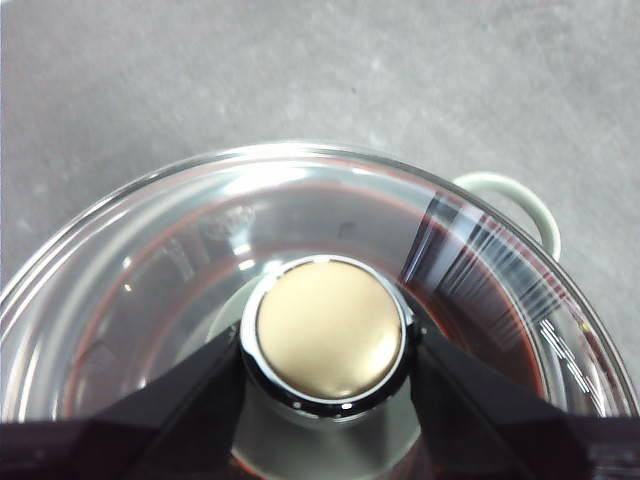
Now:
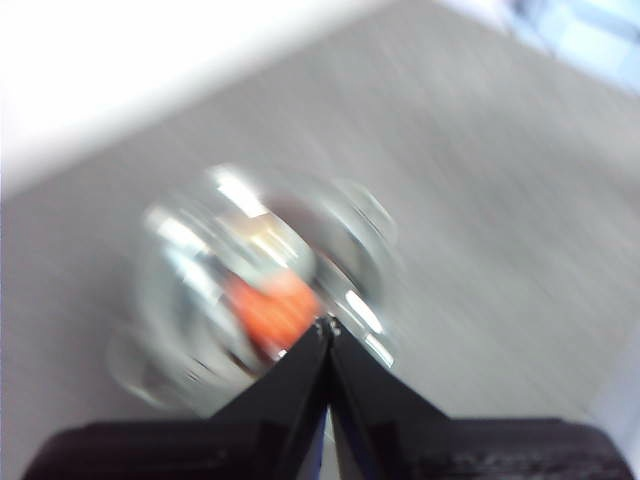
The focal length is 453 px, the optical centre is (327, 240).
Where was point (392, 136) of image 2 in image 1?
[501, 52]
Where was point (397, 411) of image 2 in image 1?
on the gripper
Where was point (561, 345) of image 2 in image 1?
out of view
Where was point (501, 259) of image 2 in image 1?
out of view
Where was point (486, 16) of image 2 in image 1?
out of view
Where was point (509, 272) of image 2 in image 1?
out of view
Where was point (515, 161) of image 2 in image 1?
out of view
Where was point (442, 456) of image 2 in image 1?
on the gripper
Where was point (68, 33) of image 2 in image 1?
out of view
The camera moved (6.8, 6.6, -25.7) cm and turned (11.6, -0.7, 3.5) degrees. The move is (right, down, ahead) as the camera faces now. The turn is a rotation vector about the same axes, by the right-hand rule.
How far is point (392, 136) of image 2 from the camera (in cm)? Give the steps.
Match in image 1: (501, 52)
Lens distortion: small
With the camera's turn undone = (501, 52) rotated by (-11.6, 0.7, -3.5) degrees = (488, 142)
Disparity in x = 488 − 392 = 96 px
Pixels from centre = 488 − 327 = 161 px
Depth = (focal length × move right − pixels from centre × move ahead) / disparity = (453 × 6.8 − 161 × (-25.7)) / 96 = (3080.4 − (-4137.7)) / 96 = 7218.1 / 96 = 75.2 cm
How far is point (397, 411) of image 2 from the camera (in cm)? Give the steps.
Match in image 1: it moves with the camera, so can't triangulate
Depth ≈ 8.0 cm
